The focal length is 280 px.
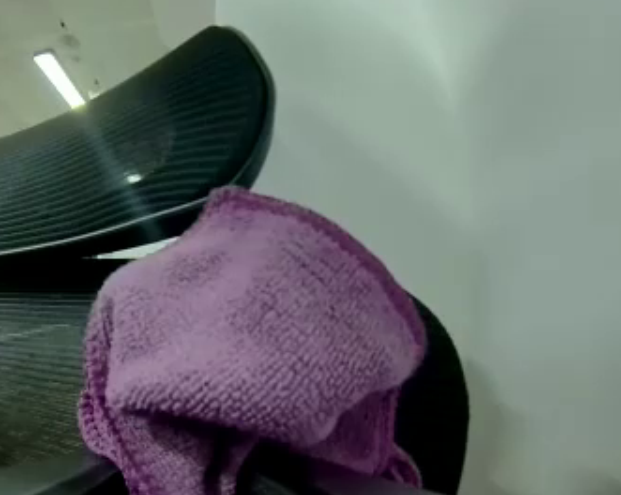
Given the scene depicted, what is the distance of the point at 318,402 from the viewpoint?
0.211ft

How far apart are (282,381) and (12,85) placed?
403.1 centimetres

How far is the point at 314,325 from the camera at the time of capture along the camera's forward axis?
0.072 m

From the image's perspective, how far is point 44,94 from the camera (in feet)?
7.308

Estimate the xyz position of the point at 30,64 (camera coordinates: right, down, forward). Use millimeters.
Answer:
(-2466, -2089, 1805)

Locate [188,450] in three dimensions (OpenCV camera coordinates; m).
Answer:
(-0.029, 0.055, 0.059)

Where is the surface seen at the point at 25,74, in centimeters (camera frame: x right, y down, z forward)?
(-263.8, -208.1, 186.5)

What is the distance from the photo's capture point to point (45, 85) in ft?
6.986

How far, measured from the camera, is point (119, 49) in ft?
6.858

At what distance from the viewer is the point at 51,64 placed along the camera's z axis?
160.9cm

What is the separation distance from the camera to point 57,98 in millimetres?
2369

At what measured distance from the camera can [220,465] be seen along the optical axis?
0.201 feet

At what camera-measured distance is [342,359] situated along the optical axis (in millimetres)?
71
